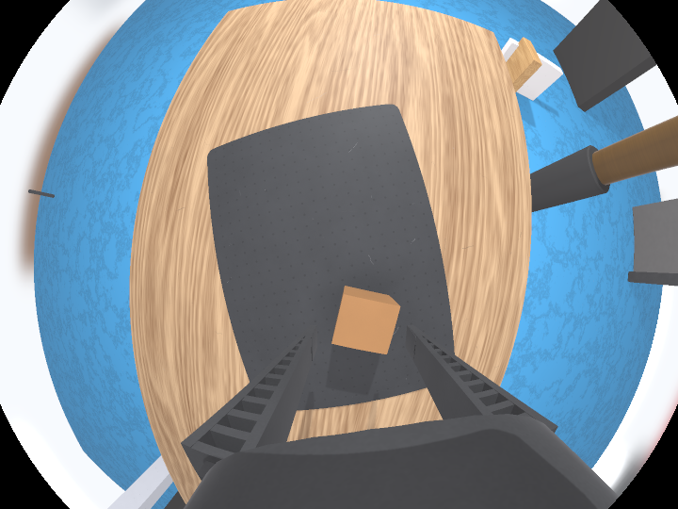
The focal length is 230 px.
From where the camera stands, is the block seen at (365, 320) or the spot at pixel (85, 304) closer?
Answer: block seen at (365, 320)
Check which of the spot at pixel (465, 155) and the spot at pixel (524, 75) is farther from the camera.
Answer: spot at pixel (524, 75)
Depth to the spot at pixel (435, 353), please. In millimetres, please. Number only.
Answer: 101
Are the camera and the spot at pixel (152, 324) separated by more than 200 mm?
Answer: yes
Looking at this photo, what's the depth of the spot at pixel (298, 166)? In millimetres, please. Number only.
Answer: 234
